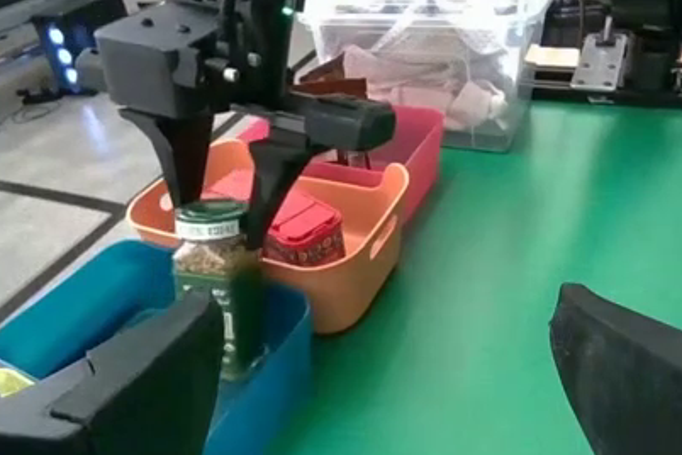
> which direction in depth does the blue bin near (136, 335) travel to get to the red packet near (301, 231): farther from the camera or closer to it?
farther
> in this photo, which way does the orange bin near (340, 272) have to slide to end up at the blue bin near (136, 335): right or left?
left
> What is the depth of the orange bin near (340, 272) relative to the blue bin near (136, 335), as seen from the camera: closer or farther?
farther
